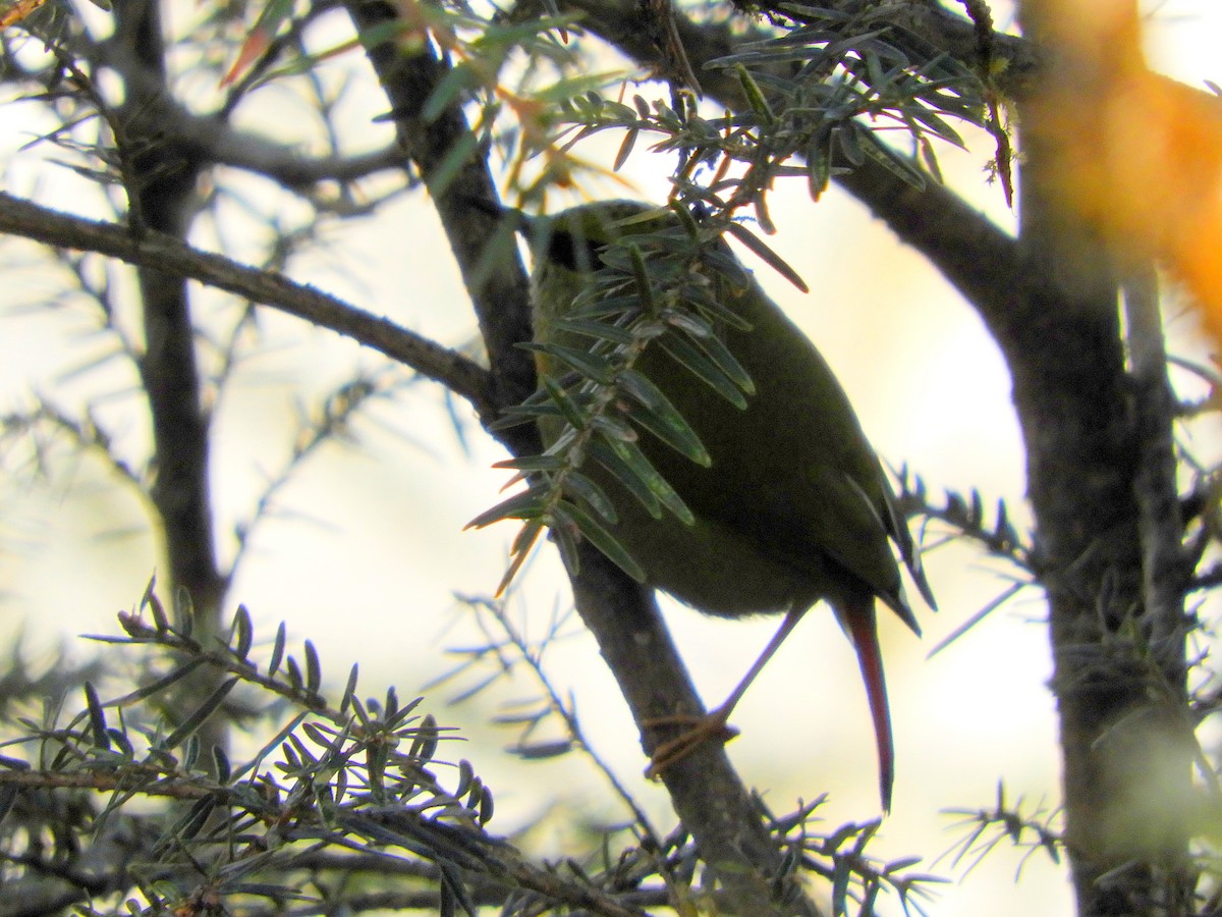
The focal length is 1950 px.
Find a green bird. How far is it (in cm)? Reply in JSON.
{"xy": [752, 440], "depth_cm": 30.4}
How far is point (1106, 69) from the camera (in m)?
0.239
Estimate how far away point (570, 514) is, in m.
0.183
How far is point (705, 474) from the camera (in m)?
0.297
